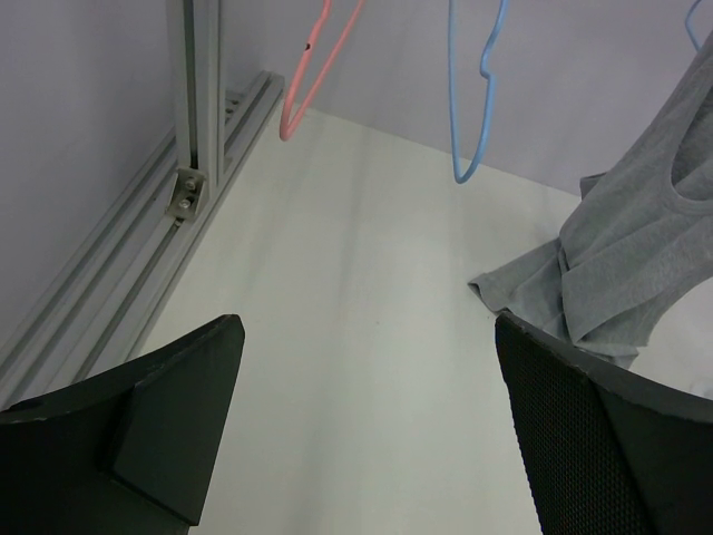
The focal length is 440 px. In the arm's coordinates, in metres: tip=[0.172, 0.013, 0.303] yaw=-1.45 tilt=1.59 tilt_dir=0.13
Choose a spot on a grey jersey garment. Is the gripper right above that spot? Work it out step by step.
Grey jersey garment: at (632, 250)
Where the gripper would land: (271, 514)
Error right in the picture ≈ 0.330 m
Error up in the picture ≈ 0.239 m
Picture right, in the arm's axes = (cos(yaw), sin(yaw)) = (cos(-1.45), sin(-1.45)) = (0.121, -0.993)
Picture up, in the arm's axes = (-sin(yaw), cos(yaw)) = (0.993, 0.121)
Move = error right × picture right + error up × picture up = 0.330 × (0.121, -0.993) + 0.239 × (0.993, 0.121) = (0.277, -0.299) m
New position = tip + move = (0.172, 0.013) + (0.277, -0.299) = (0.449, -0.286) m
Distance to move = √(0.277² + (-0.299)²) = 0.408 m
Lined up (within 0.02 m)? 0.408 ≥ 0.02, so no
